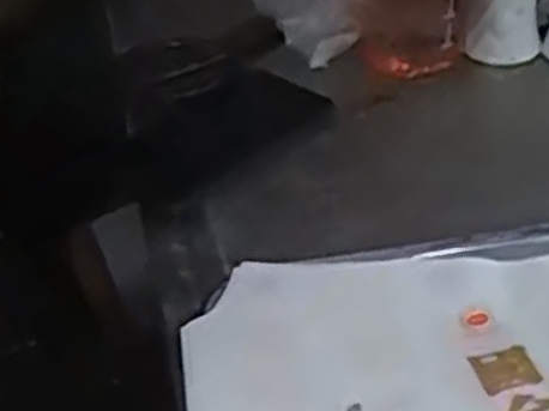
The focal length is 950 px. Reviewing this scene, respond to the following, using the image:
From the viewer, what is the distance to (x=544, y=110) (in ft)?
2.222

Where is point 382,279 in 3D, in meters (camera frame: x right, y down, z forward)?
(0.059, 0.041, 0.523)

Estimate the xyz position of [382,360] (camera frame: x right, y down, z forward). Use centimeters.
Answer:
(5.5, 7.8, 48.5)

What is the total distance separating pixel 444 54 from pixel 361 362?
1.047ft

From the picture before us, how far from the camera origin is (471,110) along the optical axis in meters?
0.679

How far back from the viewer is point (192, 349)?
468 mm

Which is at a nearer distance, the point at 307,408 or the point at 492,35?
the point at 307,408

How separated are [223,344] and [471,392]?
0.412 feet

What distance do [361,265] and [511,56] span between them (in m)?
0.267

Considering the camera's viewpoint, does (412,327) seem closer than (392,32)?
Yes

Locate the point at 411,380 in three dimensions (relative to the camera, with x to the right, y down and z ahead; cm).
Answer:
(6.9, 8.8, 48.0)

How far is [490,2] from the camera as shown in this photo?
709 mm

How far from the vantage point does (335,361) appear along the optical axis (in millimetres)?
479

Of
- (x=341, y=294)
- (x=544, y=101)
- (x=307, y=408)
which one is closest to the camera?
(x=307, y=408)

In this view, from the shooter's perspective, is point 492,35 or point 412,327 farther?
point 492,35

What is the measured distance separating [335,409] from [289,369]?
0.029 metres

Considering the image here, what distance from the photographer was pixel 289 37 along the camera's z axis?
733 mm

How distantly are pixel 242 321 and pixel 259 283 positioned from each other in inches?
1.14

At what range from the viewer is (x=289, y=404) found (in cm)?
45.7

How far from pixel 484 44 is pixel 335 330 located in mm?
312

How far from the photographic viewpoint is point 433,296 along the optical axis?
0.518 m

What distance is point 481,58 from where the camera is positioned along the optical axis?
2.348 feet

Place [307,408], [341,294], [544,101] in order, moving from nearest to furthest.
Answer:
[307,408], [341,294], [544,101]
